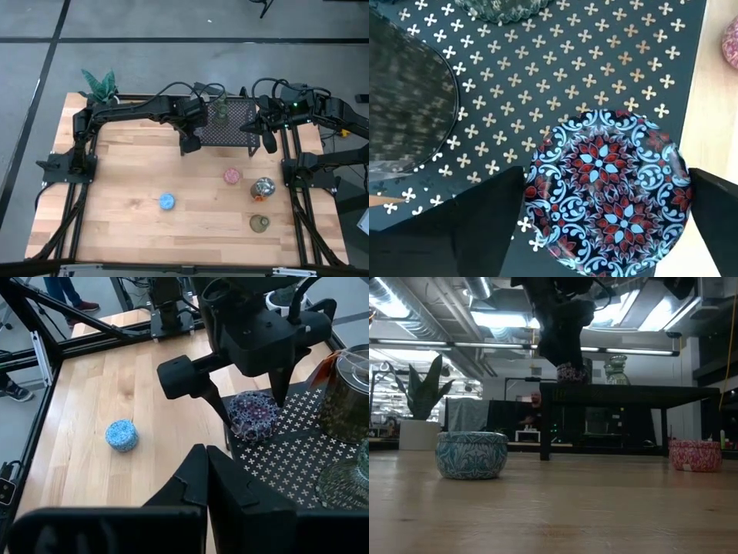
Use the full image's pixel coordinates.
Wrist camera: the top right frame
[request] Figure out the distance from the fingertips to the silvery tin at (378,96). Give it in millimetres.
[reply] 88
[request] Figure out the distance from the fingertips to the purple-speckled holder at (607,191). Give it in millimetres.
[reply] 14
